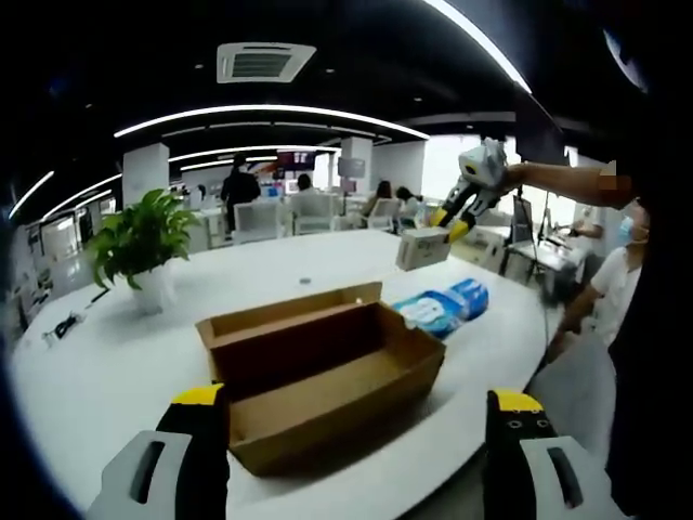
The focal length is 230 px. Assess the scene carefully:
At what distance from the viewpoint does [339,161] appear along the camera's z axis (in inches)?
127.15

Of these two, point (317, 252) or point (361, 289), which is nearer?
point (361, 289)

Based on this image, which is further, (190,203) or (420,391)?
(190,203)

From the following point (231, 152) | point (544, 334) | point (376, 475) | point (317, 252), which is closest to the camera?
point (376, 475)

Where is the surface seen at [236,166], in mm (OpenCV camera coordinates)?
(-1443, -1403, 2174)

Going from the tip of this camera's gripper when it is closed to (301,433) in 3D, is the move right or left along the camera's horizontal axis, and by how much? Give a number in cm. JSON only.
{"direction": "left", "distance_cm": 5.4}

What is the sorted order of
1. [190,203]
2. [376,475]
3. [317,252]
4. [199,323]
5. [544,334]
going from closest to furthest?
1. [376,475]
2. [199,323]
3. [544,334]
4. [317,252]
5. [190,203]

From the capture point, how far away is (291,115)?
376.8 cm

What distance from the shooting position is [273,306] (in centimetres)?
45.5

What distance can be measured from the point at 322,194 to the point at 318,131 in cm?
404.5

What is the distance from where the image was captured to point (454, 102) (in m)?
2.809

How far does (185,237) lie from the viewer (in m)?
0.472

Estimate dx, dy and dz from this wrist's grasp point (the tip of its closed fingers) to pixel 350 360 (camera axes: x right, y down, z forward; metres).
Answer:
(-0.012, 0.081, 0.263)

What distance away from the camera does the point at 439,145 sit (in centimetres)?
440.9

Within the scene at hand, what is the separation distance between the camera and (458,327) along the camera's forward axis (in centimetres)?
48.9

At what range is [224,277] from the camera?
68.3 centimetres

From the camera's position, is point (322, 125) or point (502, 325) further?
point (322, 125)

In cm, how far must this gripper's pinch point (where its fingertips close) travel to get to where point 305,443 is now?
15.2

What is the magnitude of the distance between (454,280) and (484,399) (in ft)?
1.661

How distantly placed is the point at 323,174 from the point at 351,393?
640.5 centimetres

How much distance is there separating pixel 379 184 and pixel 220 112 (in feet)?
11.621

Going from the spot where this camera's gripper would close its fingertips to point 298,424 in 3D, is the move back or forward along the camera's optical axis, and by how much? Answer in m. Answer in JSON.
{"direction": "forward", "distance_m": 0.056}

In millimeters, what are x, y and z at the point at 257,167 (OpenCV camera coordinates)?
(-2841, -3291, 5375)

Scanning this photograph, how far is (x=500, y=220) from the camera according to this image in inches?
148.65

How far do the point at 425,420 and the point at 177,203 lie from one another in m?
0.791

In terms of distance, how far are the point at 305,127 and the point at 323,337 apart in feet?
18.508

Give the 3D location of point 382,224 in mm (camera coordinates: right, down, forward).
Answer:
(344, -852, 3176)
